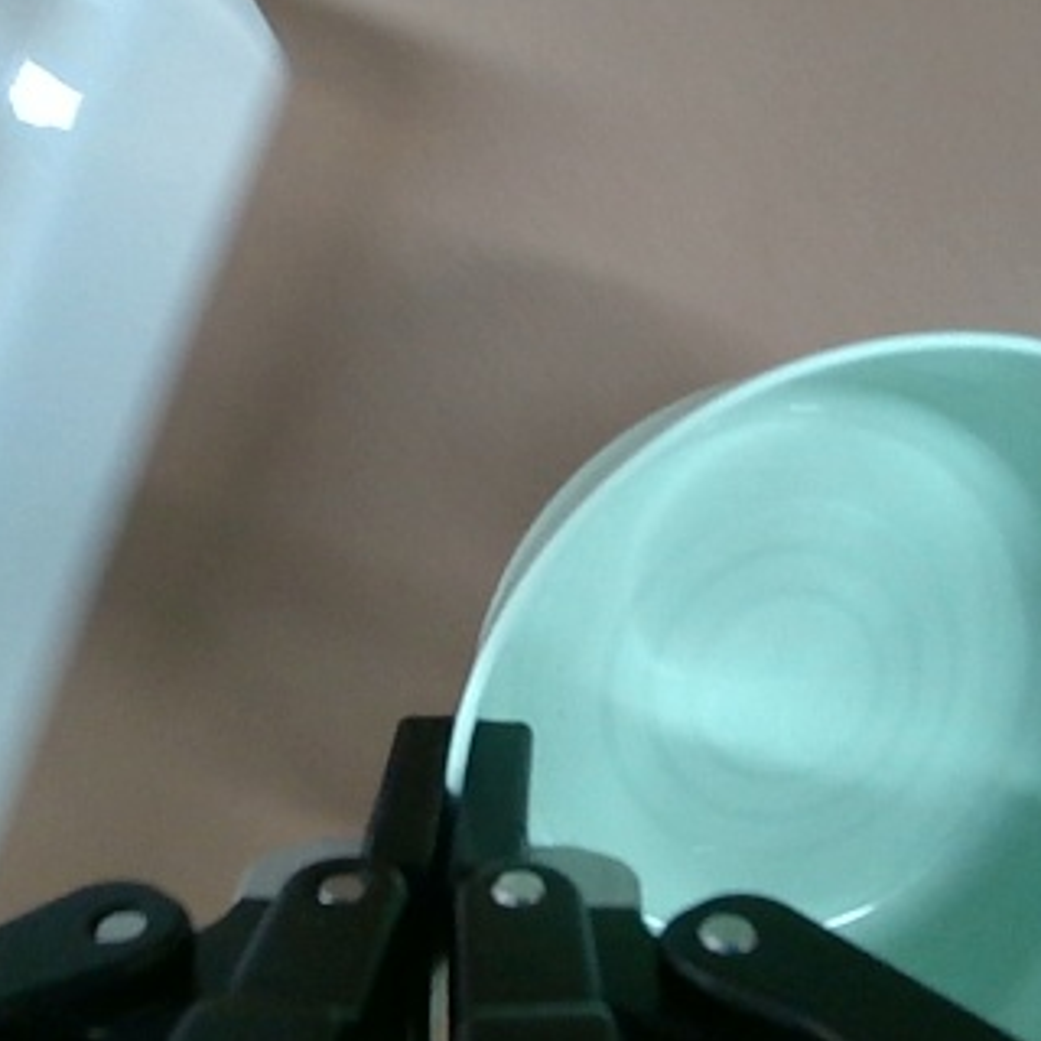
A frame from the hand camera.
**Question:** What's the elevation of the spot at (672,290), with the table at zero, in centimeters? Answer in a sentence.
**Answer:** Its height is 0.0 centimetres.

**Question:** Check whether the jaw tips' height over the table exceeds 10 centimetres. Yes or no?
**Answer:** No.

